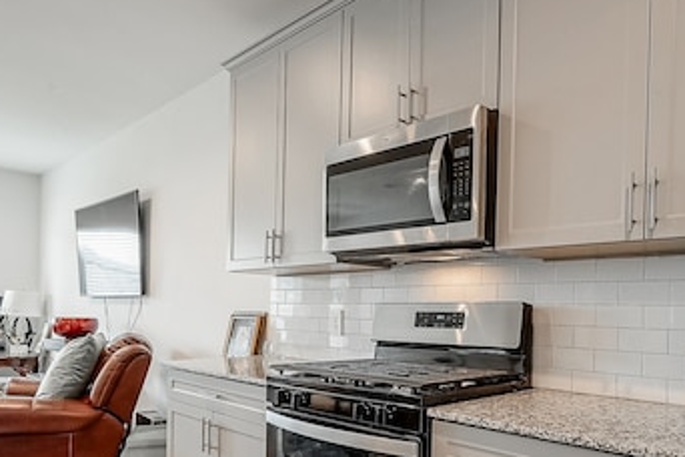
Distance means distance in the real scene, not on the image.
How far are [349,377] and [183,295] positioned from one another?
8.83 ft

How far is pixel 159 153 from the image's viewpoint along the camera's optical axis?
4.75 m

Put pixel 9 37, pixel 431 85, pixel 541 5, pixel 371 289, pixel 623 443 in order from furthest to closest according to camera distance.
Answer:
pixel 9 37 → pixel 371 289 → pixel 431 85 → pixel 541 5 → pixel 623 443

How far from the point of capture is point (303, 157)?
8.97ft

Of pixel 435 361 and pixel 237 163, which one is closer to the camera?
pixel 435 361

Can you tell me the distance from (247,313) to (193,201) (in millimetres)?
1071

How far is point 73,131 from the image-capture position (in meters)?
5.47

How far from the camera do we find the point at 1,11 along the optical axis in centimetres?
326

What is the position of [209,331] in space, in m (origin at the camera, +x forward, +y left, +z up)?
(3.99, 0.89, -0.71)

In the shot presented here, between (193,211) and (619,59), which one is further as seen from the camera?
(193,211)

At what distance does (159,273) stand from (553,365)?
3409 millimetres

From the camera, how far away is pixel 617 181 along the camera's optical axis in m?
1.60

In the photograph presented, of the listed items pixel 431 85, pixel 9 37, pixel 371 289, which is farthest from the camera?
pixel 9 37

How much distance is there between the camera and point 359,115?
245 cm

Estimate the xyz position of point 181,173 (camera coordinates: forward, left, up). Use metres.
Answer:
(4.41, 1.16, 0.39)

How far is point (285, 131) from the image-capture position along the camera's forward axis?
9.36ft

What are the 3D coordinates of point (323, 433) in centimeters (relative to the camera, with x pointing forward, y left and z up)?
(194, 6, -70)

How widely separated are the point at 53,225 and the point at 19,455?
4032 millimetres

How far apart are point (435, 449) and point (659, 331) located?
0.81m

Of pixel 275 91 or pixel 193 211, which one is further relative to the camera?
pixel 193 211

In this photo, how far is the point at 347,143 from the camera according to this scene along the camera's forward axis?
241cm

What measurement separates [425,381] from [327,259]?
0.92 m

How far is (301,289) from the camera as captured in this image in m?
3.22
